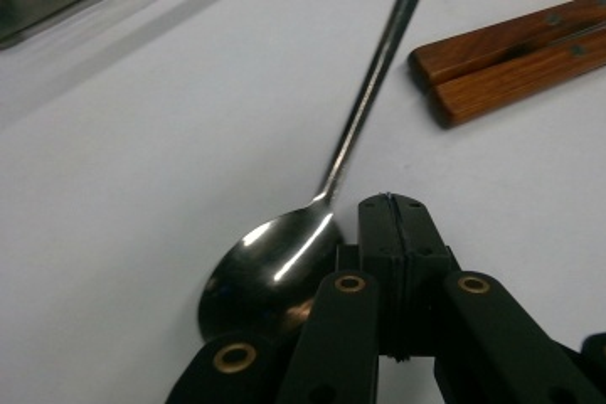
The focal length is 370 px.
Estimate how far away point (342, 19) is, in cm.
15.2
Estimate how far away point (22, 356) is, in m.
0.099
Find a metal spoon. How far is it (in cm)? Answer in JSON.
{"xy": [261, 287], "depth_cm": 8.7}
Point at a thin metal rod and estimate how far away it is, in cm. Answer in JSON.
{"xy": [356, 116], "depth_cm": 13.4}
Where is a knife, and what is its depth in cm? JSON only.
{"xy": [483, 90], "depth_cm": 12.9}
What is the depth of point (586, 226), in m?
0.123
